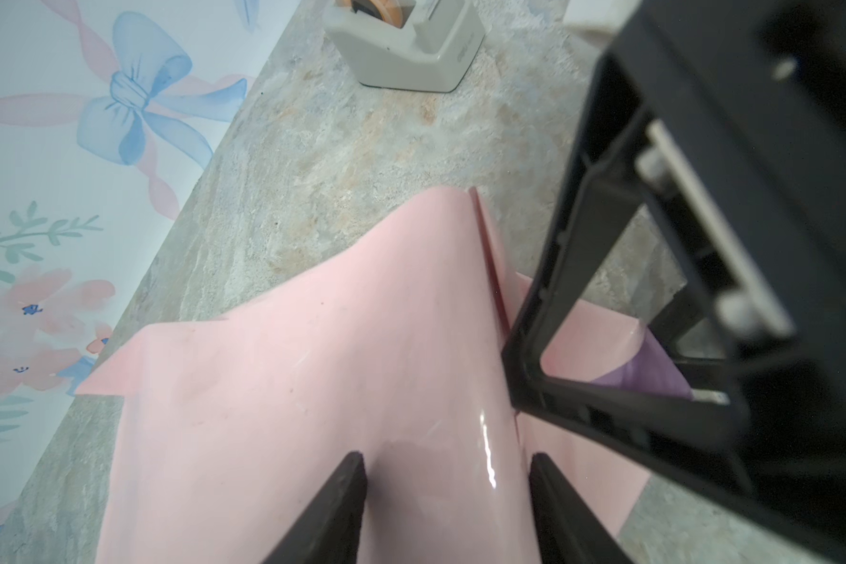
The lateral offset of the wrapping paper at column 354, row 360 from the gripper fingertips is 3.6 centimetres left.
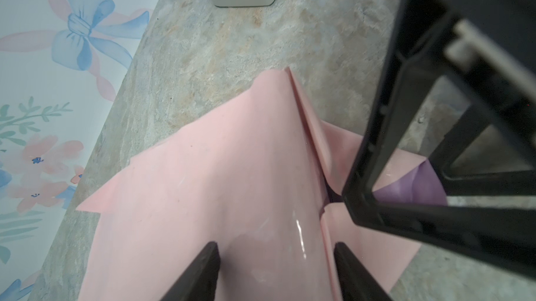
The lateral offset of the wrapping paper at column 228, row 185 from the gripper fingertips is 2.9 centimetres left.
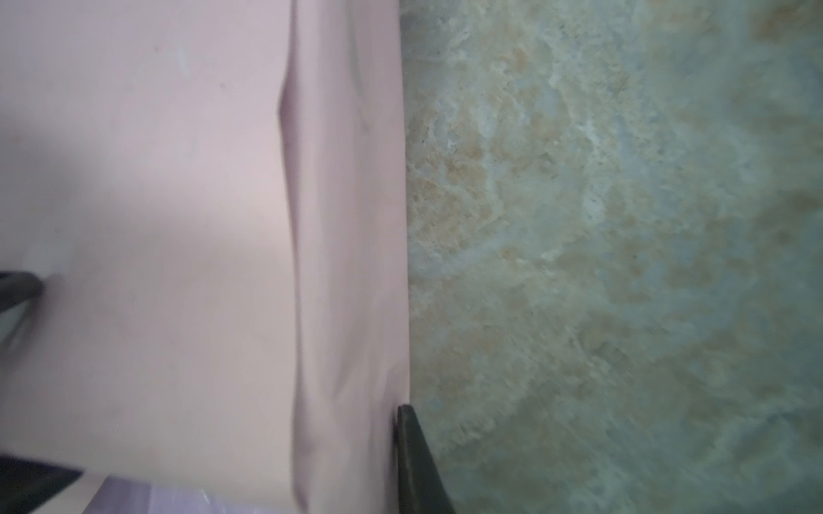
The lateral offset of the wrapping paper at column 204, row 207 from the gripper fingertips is 3.9 centimetres left.
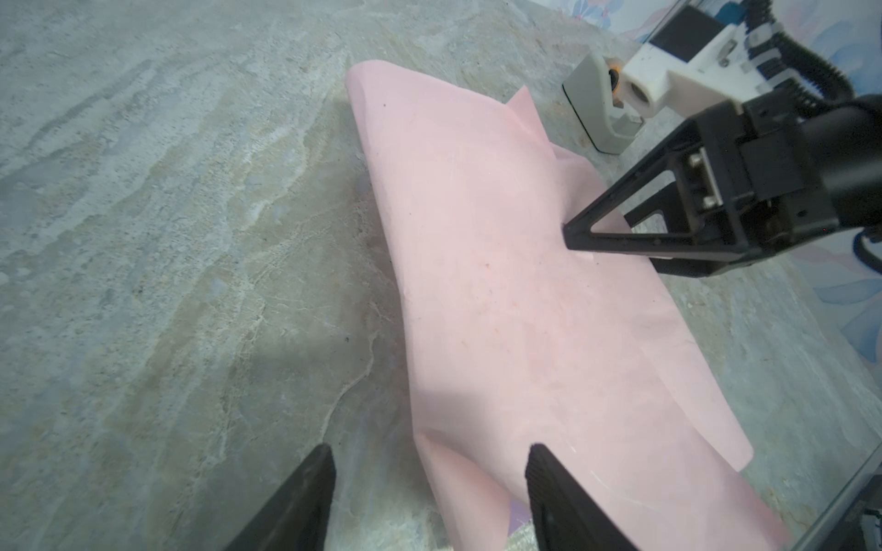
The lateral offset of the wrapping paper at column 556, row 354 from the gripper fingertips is 6.0 centimetres right.
